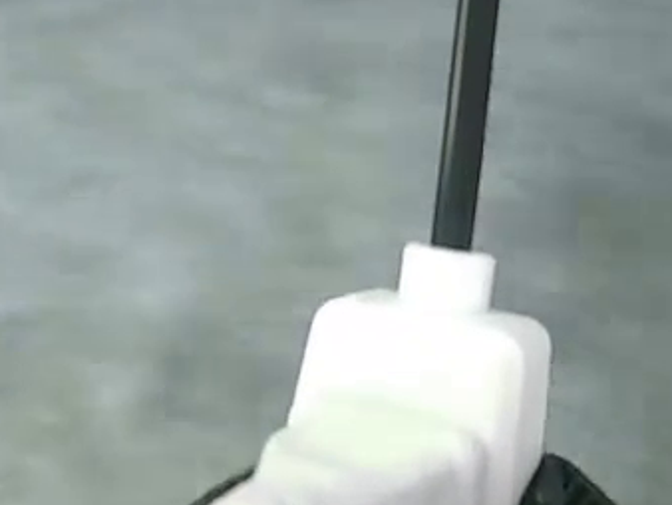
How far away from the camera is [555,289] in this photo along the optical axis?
23.4 centimetres

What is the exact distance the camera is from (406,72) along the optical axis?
0.778 ft

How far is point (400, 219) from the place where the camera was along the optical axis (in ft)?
0.768

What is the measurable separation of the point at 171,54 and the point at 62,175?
0.133 feet

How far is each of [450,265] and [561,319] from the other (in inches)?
4.48

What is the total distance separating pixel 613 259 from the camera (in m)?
0.235

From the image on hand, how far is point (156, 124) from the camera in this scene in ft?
0.767

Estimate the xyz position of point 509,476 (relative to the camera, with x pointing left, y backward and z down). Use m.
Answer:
(-0.024, -0.120, 0.031)

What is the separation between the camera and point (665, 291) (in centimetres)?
23.5

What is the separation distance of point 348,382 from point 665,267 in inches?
5.48

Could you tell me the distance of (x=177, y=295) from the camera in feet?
0.757

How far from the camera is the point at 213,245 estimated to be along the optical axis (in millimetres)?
232

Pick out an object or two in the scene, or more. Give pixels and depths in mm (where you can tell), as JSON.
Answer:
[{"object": "white socket block", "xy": [438, 352], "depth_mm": 123}, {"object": "white plug", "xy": [362, 486]}, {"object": "black cord", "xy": [468, 48]}]

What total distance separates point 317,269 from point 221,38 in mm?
63

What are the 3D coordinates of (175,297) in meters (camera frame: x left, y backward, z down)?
(0.040, -0.231, 0.011)
